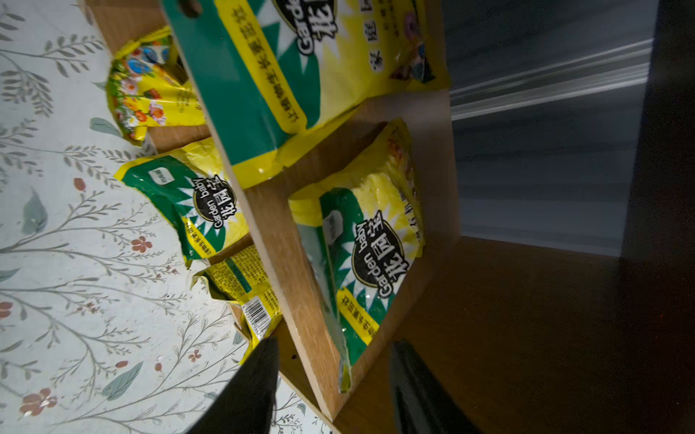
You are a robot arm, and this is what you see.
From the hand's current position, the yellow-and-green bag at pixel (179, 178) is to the left.
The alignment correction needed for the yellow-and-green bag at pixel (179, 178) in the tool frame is 134 mm to the left and 20 mm up.
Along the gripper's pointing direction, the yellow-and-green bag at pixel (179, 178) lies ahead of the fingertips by 132 mm.
